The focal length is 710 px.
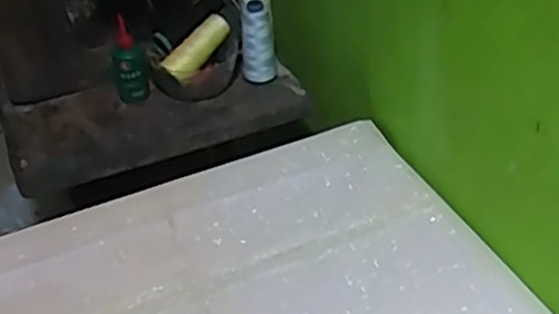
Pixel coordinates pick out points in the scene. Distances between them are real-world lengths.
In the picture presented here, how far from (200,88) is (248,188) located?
21.5 cm

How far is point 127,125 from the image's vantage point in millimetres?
959

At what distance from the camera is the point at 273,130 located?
94.9cm

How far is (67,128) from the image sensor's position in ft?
3.107

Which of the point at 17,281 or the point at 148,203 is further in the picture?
the point at 148,203

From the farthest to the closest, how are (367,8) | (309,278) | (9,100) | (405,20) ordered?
(9,100) > (367,8) > (405,20) > (309,278)

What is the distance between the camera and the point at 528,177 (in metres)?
0.642

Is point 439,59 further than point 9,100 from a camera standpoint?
No

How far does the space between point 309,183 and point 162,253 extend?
0.617 feet

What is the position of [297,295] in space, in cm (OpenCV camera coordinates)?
(1.7, 13.4, 69.7)

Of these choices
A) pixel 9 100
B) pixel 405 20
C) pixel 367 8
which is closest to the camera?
pixel 405 20

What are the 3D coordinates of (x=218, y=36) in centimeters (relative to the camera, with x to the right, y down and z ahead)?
(-8.6, -16.9, 99.6)

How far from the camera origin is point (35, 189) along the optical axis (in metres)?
0.873

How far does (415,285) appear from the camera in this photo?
703 millimetres

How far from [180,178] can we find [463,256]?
1.088 feet

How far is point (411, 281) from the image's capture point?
707 mm

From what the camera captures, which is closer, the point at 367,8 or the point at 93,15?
the point at 367,8

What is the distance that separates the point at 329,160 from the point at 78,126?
0.347 meters

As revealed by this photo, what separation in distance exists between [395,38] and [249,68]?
0.781 ft

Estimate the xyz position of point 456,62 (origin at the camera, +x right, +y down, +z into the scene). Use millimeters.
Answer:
(183, -97, 734)

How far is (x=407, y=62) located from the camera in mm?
824

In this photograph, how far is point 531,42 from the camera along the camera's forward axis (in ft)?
1.996

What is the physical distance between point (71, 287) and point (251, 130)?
0.319 m
